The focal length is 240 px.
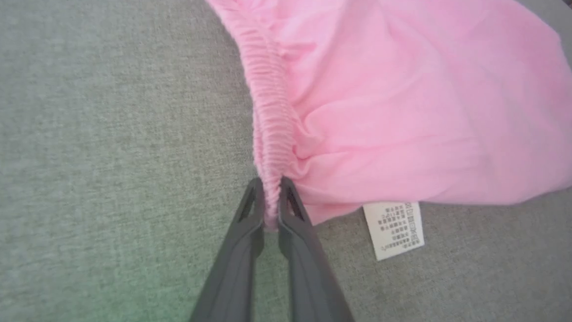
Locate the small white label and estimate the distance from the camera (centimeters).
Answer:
[394, 230], 11.7 centimeters

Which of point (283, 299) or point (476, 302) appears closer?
point (283, 299)

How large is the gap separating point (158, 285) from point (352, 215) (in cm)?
8.4

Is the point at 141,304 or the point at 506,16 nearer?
the point at 141,304

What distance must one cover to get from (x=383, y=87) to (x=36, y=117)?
161 millimetres

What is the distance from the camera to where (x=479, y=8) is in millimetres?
178

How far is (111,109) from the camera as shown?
0.336 ft

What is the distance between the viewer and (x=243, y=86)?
0.120m

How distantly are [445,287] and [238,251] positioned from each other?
0.110 metres

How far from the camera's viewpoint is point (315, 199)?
104 millimetres

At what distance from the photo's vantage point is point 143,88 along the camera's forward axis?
0.357 ft

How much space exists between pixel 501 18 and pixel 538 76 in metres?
0.053

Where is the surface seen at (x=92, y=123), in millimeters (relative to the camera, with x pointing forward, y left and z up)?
(99, 83, 16)

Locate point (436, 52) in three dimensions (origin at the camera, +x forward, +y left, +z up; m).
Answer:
(0.148, -0.093, 0.067)

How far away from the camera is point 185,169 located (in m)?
0.100

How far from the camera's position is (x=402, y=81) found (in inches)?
5.11

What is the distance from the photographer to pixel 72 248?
0.084 metres

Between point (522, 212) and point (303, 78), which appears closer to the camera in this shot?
point (303, 78)
